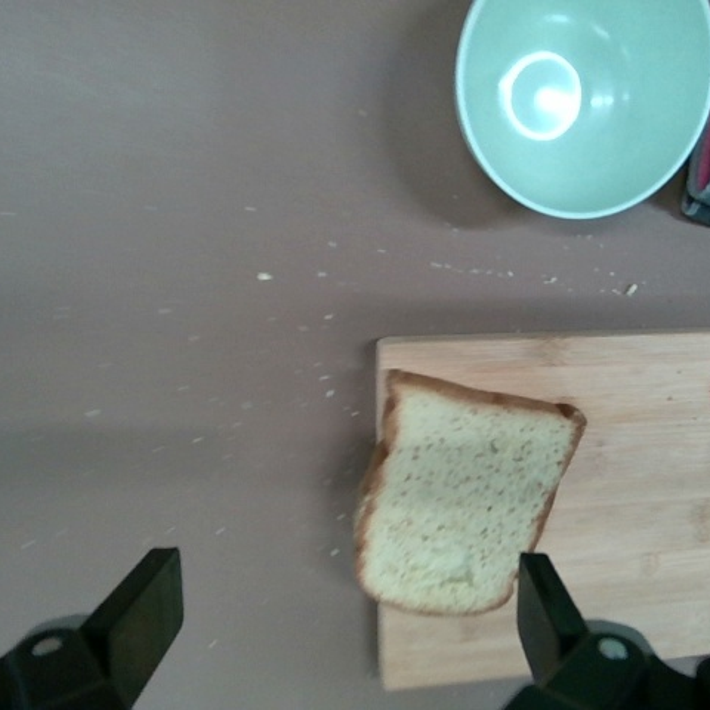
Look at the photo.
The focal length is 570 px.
Prompt: Suppose the photo fades out column by column, beginning on the right. Is the green bowl at (585, 96) gone before the middle of the picture?
Response: yes

Prompt: Which side should I shove the green bowl at (585, 96) from, right or left, so it slides out of the frame across the closer side edge?
Response: left

